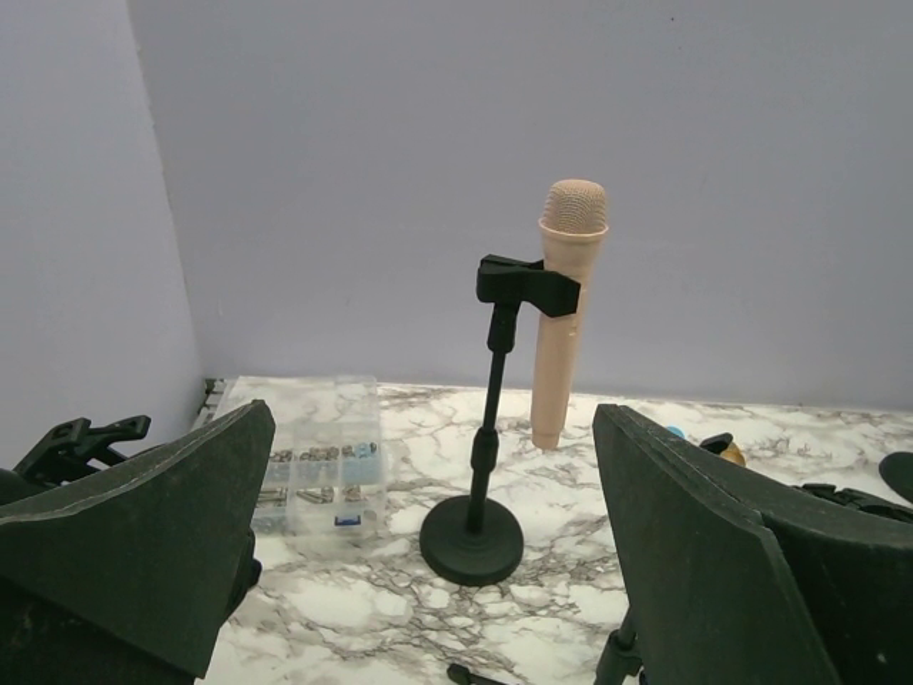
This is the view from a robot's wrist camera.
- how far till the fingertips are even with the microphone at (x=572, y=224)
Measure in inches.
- 9.3 in more.
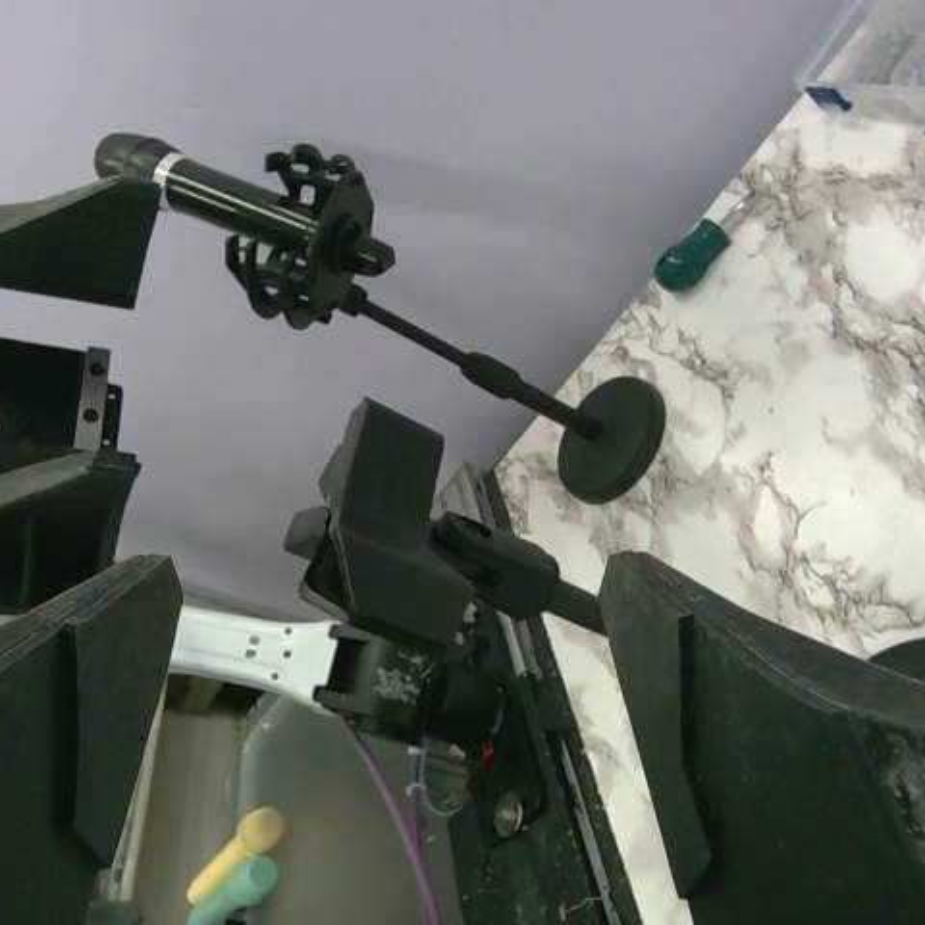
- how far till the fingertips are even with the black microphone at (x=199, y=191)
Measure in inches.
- 14.0 in more.
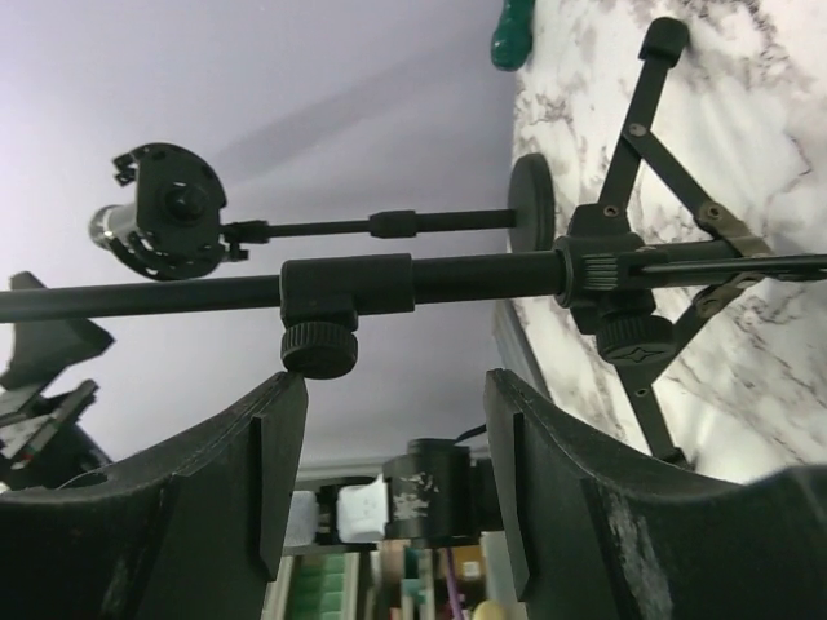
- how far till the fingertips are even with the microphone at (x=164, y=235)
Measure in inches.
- 7.8 in more.
